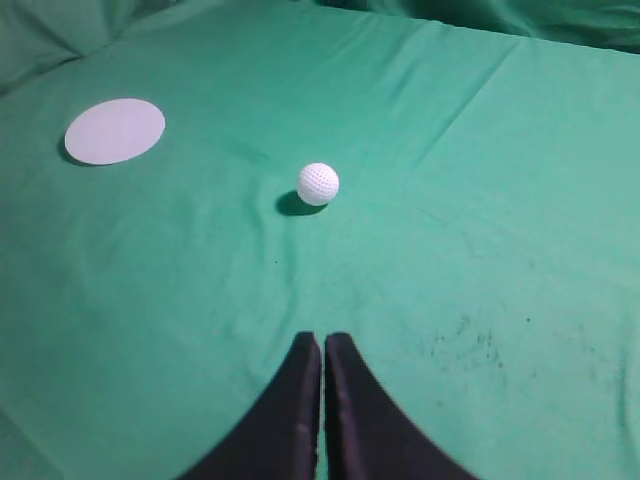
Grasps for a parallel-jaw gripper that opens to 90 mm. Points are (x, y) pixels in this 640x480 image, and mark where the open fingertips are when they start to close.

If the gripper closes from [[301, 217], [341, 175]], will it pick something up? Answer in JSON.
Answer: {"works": true}

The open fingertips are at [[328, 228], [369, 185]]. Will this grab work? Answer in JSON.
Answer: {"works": false, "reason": "misses"}

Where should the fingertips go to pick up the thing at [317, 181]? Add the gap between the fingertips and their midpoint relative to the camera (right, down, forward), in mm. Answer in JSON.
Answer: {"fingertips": [[289, 201], [350, 189]], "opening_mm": 60, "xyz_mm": [-2, -27, 477]}

